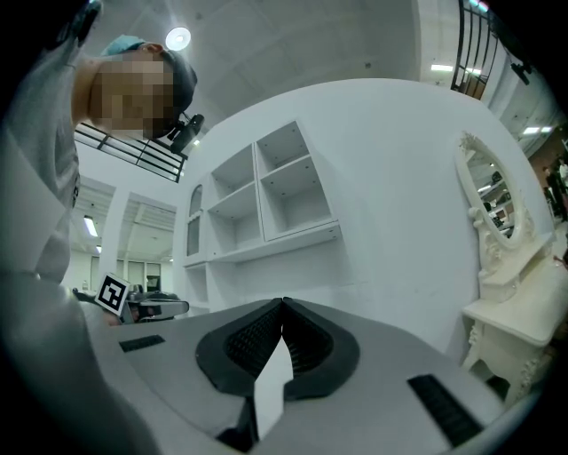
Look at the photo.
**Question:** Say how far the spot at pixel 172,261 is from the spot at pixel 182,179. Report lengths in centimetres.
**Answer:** approx. 144 centimetres

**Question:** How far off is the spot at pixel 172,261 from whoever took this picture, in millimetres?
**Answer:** approx. 1499 millimetres

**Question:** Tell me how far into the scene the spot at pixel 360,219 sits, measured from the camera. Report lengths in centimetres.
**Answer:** approx. 60 centimetres

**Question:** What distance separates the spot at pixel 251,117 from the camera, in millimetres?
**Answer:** approx. 1286 millimetres

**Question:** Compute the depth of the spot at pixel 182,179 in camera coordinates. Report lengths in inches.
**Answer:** approx. 77 inches

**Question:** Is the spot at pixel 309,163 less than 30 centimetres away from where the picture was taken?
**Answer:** no

